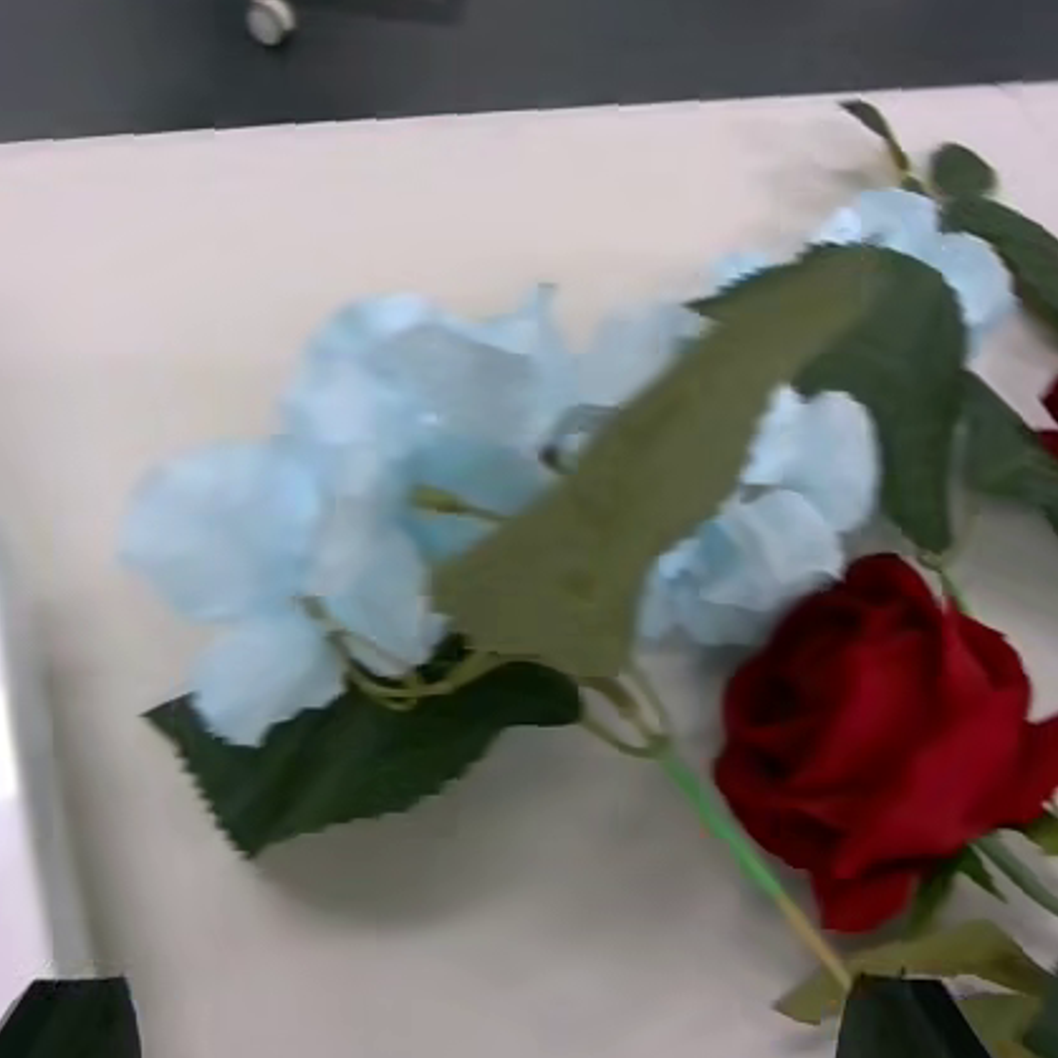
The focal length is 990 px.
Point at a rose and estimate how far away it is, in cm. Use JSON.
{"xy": [874, 731], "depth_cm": 22.2}
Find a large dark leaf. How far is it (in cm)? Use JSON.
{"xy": [1001, 450], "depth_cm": 29.9}
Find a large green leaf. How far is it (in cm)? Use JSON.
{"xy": [571, 579], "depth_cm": 17.4}
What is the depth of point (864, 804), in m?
0.226
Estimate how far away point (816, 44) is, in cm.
178.2
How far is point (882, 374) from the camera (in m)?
0.256
